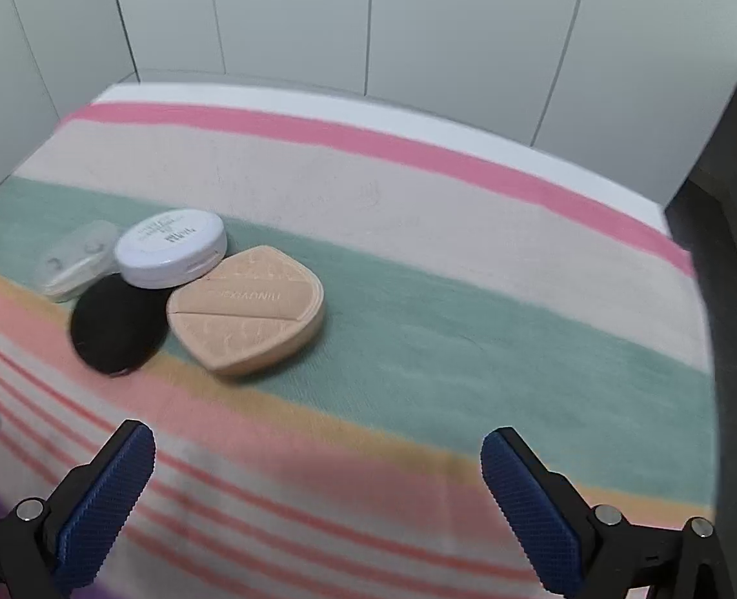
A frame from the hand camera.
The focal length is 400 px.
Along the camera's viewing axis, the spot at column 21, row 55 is 63.3 centimeters out.
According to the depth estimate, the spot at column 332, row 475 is 14.2 centimeters from the camera.
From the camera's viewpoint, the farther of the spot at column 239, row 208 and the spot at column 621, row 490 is the spot at column 239, row 208.
